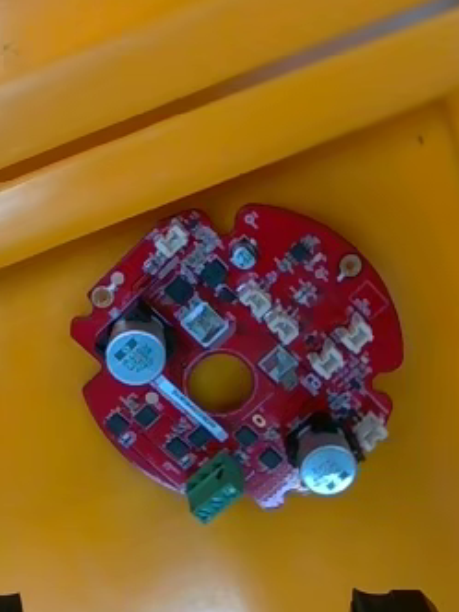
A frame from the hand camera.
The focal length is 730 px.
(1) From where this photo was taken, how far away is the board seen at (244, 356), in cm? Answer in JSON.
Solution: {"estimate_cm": 20.8}
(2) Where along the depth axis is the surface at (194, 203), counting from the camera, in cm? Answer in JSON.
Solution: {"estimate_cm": 20.3}
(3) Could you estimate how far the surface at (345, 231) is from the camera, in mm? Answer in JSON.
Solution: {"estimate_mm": 214}
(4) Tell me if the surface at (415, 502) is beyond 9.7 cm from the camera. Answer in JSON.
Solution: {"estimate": true}
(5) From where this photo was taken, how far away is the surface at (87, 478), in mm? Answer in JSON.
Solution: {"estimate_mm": 217}
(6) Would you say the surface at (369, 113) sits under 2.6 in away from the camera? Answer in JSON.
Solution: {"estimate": false}
